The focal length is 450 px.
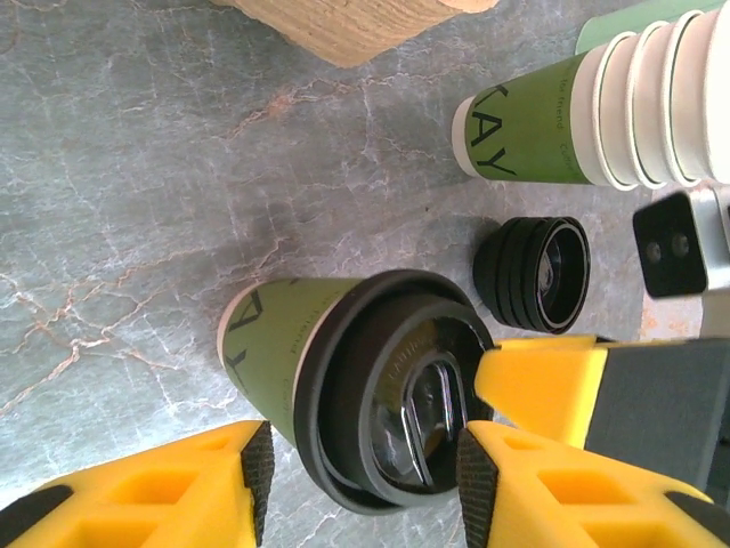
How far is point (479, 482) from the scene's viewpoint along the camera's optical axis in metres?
0.081

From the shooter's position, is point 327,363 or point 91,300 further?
point 91,300

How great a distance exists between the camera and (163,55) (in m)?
0.201

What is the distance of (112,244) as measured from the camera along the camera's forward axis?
19.5 centimetres

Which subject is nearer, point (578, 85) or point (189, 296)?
point (189, 296)

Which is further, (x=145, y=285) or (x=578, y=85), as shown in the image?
(x=578, y=85)

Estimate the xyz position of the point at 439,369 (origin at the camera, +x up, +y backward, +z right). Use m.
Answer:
(-0.035, -0.166, 0.030)

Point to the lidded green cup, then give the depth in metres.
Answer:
(268,336), 0.175 metres

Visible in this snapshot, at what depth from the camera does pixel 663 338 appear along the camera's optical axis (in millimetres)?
647

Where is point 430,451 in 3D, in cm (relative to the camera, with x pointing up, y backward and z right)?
(-6.6, -16.7, 2.7)

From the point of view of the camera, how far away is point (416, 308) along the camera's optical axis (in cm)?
15.1

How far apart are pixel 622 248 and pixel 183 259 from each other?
52.5 cm

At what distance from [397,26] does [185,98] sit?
104mm

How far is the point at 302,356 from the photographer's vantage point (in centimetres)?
14.8

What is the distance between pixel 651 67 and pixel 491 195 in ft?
0.519

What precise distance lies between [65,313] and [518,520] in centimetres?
19.2

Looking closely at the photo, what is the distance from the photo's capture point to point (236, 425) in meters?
0.087

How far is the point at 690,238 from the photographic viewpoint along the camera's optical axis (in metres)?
0.173
